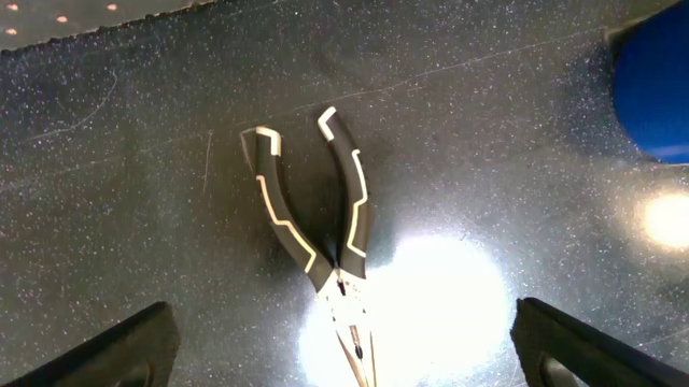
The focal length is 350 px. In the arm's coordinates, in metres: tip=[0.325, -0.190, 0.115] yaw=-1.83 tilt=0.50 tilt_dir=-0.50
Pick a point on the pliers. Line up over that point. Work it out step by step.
Pliers: pixel (354, 228)
Where the gripper would land: (327, 265)
Offset right in the picture ≈ 0.014 m
Offset up in the picture ≈ 0.019 m
Picture right, in the arm's axes = (cos(yaw), sin(yaw)) = (cos(-1.83), sin(-1.83)) = (-0.256, -0.967)
Picture up, in the arm's axes = (-sin(yaw), cos(yaw)) = (0.967, -0.256)
Move = offset right × picture right + offset up × picture up = 0.014 × (-0.256, -0.967) + 0.019 × (0.967, -0.256) = (0.015, -0.018) m
Goal = tip + move = (0.325, -0.190) + (0.015, -0.018) = (0.340, -0.208) m
Length of the move = √(0.015² + (-0.018)²) = 0.023 m
Lined up to begin with (within 0.02 m)? 0.023 ≥ 0.02, so no
